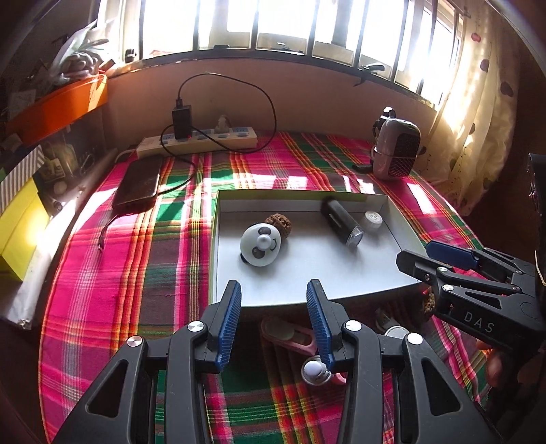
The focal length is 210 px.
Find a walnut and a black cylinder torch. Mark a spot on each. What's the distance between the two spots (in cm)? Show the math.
Walnut: at (277, 224), depth ≈ 22.5 cm
Black cylinder torch: at (341, 222), depth ≈ 23.9 cm
Gap in the image plane ≈ 7.6 cm
Depth gap = 23.9 − 22.5 = 1.4 cm
Total distance = √(gap in the image plane² + depth gap²) = √(7.6² + 1.4²) = 7.7 cm
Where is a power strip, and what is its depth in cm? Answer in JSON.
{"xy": [204, 140], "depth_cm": 37.5}
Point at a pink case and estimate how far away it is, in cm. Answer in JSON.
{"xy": [290, 336], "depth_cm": 14.5}
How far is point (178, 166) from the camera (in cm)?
34.6
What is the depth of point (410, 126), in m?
0.308
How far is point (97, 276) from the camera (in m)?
0.174
